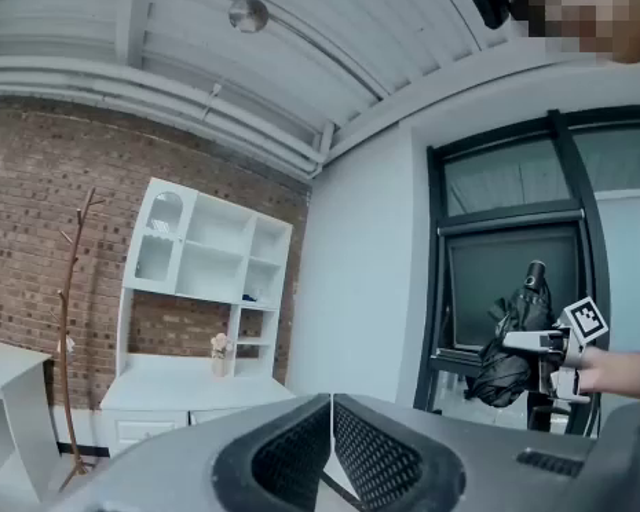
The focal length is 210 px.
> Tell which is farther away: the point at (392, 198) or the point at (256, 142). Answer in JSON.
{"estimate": "point at (256, 142)"}
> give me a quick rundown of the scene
It's a room with a brick wall, a white hutch cabinet and a coat stand on the left, and a dark-framed window on the right. A hand at the right holds a gripper device with a square marker on it, next to a black folded umbrella. The dark jaws of the camera's own gripper are at the bottom.
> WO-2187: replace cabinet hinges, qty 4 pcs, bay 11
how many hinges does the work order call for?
4 pcs
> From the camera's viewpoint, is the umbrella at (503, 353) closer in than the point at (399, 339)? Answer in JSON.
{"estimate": true}
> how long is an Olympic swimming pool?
50 metres
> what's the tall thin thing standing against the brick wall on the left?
It's a brown coat stand with branch-like pegs.
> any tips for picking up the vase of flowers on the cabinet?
Grip the vase body gently from the sides, keep it upright, and stay clear of the blooms.
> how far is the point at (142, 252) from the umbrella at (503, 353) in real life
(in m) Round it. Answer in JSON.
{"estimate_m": 1.5}
